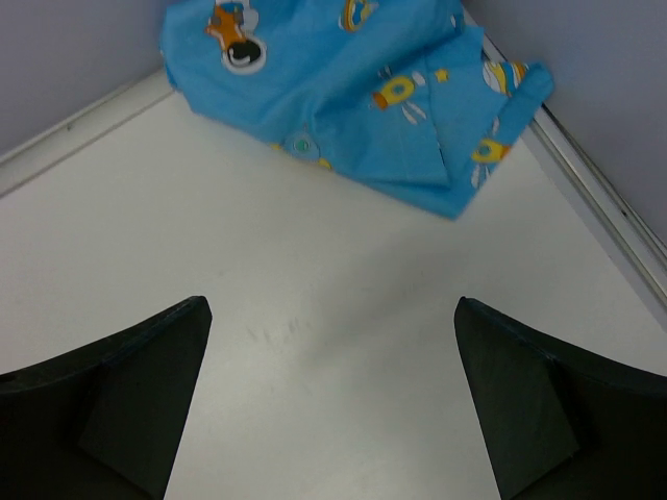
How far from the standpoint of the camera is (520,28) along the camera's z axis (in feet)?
1.161

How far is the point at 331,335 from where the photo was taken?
0.323 m

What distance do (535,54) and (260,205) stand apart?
0.274m

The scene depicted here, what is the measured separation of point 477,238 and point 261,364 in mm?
199

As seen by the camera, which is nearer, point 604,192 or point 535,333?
point 535,333

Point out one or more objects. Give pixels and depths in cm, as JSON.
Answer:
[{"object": "crumpled blue mat", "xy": [344, 94], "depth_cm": 32.6}, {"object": "desk", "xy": [313, 438], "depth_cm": 31.4}]

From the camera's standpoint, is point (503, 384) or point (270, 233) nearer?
point (503, 384)

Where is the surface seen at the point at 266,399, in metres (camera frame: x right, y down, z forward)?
(-0.049, 0.118, 0.319)

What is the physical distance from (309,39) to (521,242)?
24.1 centimetres

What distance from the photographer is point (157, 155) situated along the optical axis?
0.355 metres

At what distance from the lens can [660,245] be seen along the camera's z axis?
0.335 m

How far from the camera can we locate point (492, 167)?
0.335m

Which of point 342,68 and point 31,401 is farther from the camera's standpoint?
point 342,68

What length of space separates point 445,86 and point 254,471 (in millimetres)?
346

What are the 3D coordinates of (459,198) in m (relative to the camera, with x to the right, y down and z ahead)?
(0.104, -0.040, 0.331)

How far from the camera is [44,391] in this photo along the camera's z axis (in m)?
0.067

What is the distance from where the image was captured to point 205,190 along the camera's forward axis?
34.8 centimetres

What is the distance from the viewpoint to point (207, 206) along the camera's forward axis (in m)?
0.346
